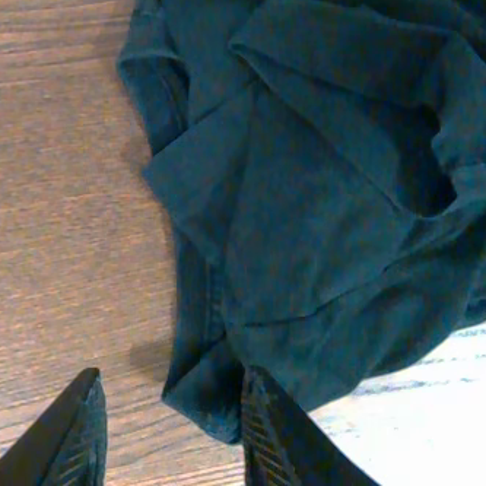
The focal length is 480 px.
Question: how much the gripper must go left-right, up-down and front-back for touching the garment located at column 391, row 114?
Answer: right 9.4 cm; up 2.5 cm; forward 13.6 cm

